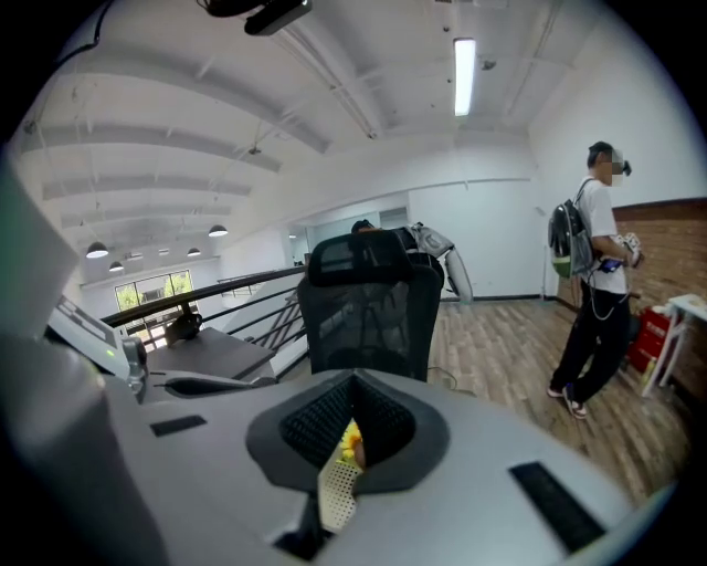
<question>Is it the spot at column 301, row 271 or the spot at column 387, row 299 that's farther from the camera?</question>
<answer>the spot at column 301, row 271</answer>
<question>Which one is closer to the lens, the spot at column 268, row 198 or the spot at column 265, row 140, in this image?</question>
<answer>the spot at column 265, row 140</answer>
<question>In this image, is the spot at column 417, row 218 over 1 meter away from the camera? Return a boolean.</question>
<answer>true</answer>
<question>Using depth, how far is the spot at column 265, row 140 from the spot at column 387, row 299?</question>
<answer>3.82 meters</answer>
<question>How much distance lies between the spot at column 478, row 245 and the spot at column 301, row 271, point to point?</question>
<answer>2.85 meters</answer>
